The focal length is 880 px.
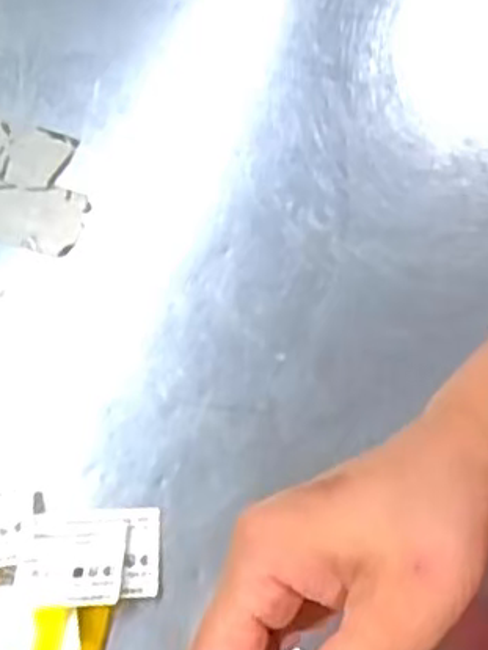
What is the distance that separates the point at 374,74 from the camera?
54.2 cm

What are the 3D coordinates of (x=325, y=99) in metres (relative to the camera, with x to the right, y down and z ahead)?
(0.051, -0.140, 0.533)

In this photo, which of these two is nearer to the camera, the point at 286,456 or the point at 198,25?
the point at 286,456

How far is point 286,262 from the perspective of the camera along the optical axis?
488 mm

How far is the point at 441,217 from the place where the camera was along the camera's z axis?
499mm

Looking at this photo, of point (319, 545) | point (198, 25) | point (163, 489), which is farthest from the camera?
point (198, 25)

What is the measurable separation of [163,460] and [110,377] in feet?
0.17

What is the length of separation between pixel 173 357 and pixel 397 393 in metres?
0.12

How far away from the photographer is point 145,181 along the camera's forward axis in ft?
1.64

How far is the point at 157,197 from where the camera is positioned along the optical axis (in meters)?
0.50

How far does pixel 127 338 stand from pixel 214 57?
198 millimetres

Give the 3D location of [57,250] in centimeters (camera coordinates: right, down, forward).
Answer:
(-10.2, -4.1, 48.1)

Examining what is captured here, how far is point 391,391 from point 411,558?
201 mm

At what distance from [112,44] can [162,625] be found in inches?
13.41

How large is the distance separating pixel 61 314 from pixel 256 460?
0.420 feet

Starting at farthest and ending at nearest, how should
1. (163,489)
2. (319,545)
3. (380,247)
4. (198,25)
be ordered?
(198,25) → (380,247) → (163,489) → (319,545)

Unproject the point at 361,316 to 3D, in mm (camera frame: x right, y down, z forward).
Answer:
(64, -5, 476)

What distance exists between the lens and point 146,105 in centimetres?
52.5

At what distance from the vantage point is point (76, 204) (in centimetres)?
49.5

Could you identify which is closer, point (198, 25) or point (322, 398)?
point (322, 398)

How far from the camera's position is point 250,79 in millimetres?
534

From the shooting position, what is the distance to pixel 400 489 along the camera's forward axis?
0.915 ft

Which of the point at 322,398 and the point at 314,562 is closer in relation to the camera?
the point at 314,562
